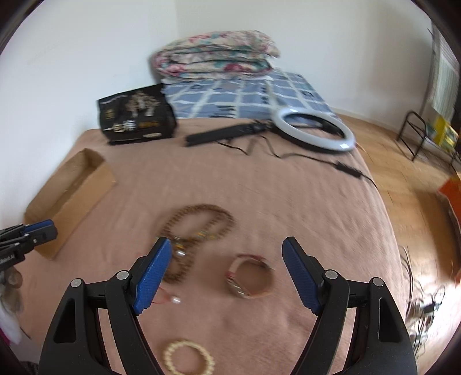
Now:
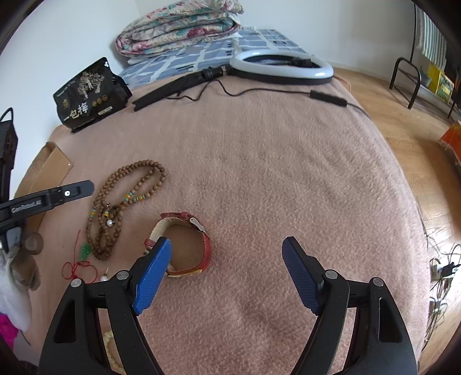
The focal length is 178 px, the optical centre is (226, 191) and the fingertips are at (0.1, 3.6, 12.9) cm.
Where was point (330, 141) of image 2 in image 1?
[347, 210]
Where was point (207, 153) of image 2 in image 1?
[264, 209]
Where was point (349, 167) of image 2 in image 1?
[357, 230]
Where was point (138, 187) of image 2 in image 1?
[208, 227]
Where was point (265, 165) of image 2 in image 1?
[305, 224]
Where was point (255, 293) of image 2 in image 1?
[298, 308]
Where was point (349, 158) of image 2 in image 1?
[357, 223]
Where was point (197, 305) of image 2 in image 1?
[260, 317]
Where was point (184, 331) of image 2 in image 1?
[248, 335]
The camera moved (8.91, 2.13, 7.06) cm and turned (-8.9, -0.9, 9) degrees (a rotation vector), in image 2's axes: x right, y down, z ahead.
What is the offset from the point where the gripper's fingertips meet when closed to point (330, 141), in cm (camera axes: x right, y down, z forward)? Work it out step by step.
Match in image 1: (347, 210)
Lens distortion: too large to triangulate
Depth ≈ 19.0 cm
Right of the camera ≈ 13.1 cm
Down from the camera ≈ -6.3 cm
From the fingertips = (right, down, depth) - fingertips = (13.1, -6.3, 19.0) - (0.1, 3.6, 12.9) = (13.0, -9.9, 6.1) cm
Between the fingers? no
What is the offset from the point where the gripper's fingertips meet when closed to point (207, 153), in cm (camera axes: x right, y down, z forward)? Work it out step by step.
Match in image 1: (264, 209)
Lens distortion: small
Without the rotation = (264, 209) rotated by (8.9, 0.9, -9) degrees = (267, 175)
Disparity in x = 267 - 207 = 60 px
Pixels from centre = 267 - 226 = 41 px
Depth = (focal length · move right - pixels from centre · move ahead) / disparity = (178 · 8.91 - 41 · 7.06) / 60 = (1585.98 - 289.46) / 60 = 1296.52 / 60 = 21.6 cm
Right of the camera ≈ -2.4 cm
Down from the camera ≈ -4.8 cm
From the fingertips = (right, down, depth) - fingertips = (-2.4, -4.8, 21.6) - (0.1, 3.6, 12.9) = (-2.5, -8.4, 8.7) cm
Between the fingers? no
